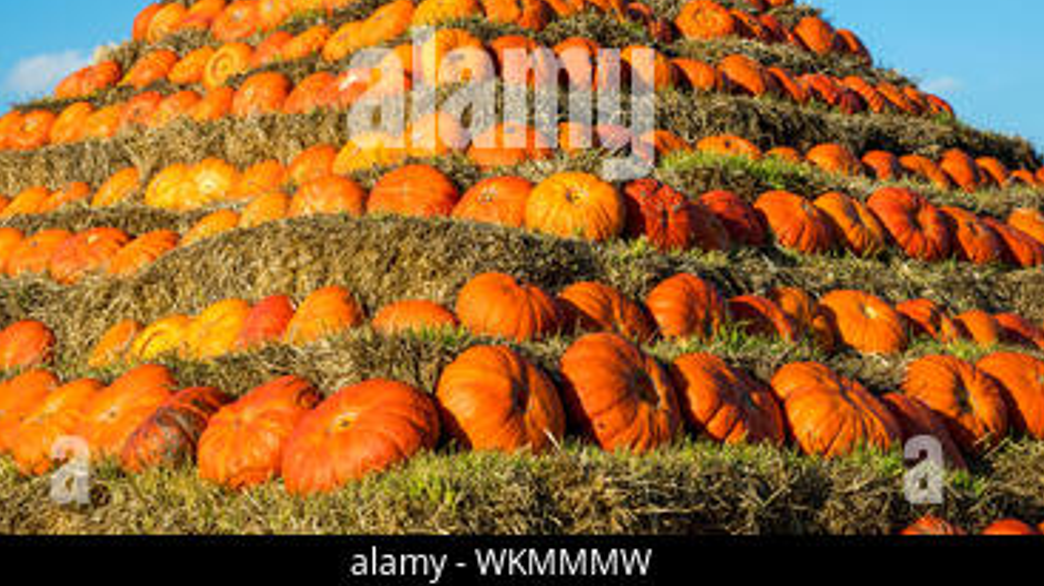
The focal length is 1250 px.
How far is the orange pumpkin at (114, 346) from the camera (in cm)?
725.4
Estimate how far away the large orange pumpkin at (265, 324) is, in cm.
613.9
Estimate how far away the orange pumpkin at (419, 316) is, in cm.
565.2
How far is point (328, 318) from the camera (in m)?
5.979
